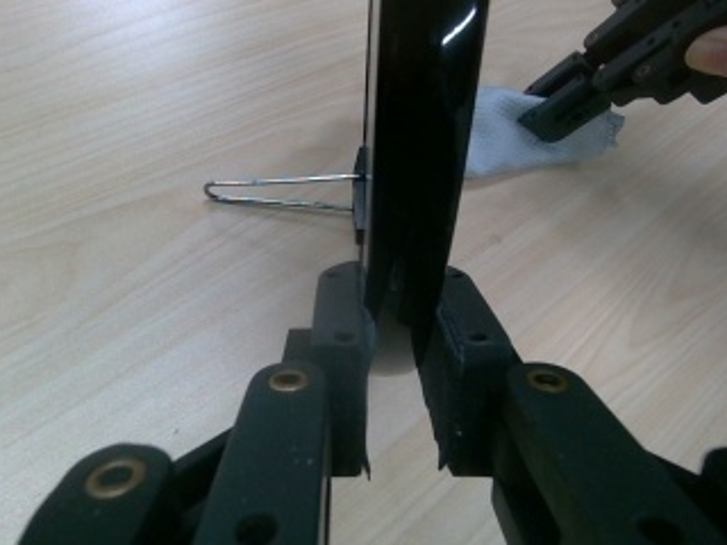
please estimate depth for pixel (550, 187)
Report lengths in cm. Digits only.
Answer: 28.1
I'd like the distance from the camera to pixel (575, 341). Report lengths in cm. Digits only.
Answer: 23.9
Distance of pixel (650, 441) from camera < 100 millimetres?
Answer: nope
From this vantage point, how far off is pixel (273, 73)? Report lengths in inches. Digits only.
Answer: 10.8
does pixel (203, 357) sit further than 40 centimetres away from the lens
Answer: nope
